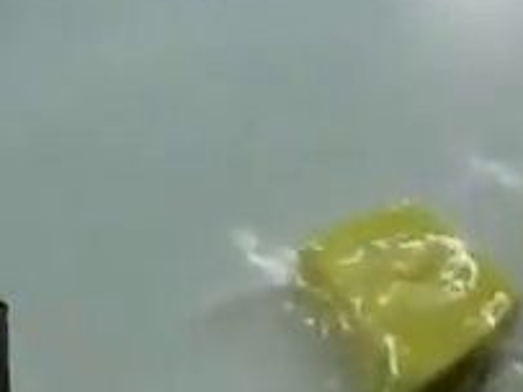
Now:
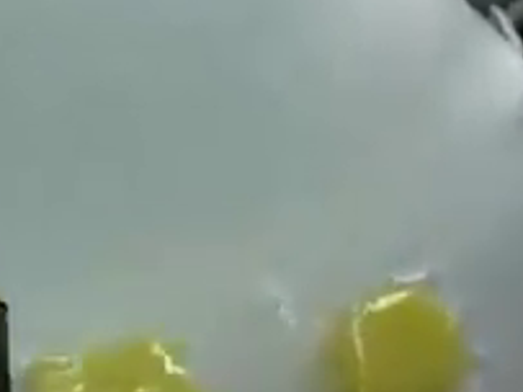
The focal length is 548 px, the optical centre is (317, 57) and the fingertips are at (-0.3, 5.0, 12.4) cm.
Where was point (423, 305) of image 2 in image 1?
out of view
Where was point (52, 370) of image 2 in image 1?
[319, 252]
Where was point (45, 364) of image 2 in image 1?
[310, 249]
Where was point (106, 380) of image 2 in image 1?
[375, 240]
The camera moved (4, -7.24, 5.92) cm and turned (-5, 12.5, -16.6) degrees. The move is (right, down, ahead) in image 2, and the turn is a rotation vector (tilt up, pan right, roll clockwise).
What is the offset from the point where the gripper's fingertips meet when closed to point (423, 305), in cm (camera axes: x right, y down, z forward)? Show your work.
Match in image 1: out of view, so can't triangulate
Estimated depth ≈ 29.5 cm
Right of the camera ≈ 6.3 cm
Down from the camera ≈ 14.6 cm
From the fingertips = (right, down, depth) − fingertips = (6.3, 14.6, 29.5) − (-0.3, 5.0, 12.4) = (6.6, 9.6, 17.1) cm
Is that point where the fingertips would close? no
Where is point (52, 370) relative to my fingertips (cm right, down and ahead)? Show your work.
Match in image 1: (319, 252)
Lens distortion: too large to triangulate
Estimated depth ≈ 17.2 cm
Right of the camera ≈ -10.5 cm
Down from the camera ≈ 12.4 cm
From the fingertips = (right, down, depth) − fingertips = (-10.5, 12.4, 17.2) − (-0.3, 5.0, 12.4) = (-10.2, 7.4, 4.8) cm
Is that point where the fingertips would close? no
